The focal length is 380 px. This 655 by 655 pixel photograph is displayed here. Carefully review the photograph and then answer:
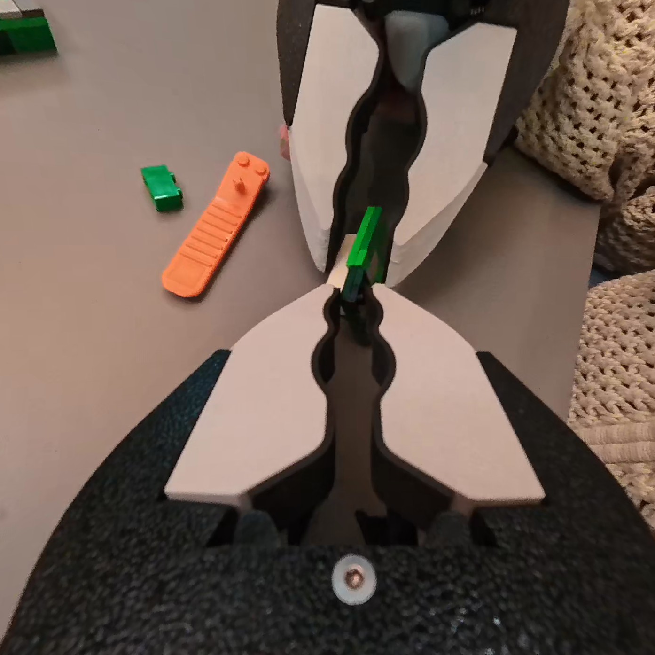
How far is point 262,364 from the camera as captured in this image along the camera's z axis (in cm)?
9.2

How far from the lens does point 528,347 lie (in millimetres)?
186

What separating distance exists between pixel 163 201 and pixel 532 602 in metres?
0.17

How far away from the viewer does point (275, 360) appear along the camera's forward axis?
0.09 meters

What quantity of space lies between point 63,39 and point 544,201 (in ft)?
0.89

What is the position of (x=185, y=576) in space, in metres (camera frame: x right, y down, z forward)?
(-0.018, 0.032, 0.052)

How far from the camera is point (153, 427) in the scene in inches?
3.07

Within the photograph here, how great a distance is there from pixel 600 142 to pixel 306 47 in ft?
0.61

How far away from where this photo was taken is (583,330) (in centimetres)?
21.2

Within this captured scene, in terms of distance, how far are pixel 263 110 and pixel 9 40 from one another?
105 millimetres

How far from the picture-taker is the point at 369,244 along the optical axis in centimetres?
14.6

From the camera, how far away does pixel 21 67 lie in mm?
167

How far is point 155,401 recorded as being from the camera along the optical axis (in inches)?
5.28

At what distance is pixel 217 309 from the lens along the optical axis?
0.497 ft

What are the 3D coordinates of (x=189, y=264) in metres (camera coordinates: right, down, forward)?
(-0.053, -0.025, 0.150)

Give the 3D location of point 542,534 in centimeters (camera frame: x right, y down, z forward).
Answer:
(3.3, 3.2, 5.7)

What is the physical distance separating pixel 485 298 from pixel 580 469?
0.14m

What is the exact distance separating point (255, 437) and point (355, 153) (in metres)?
0.11
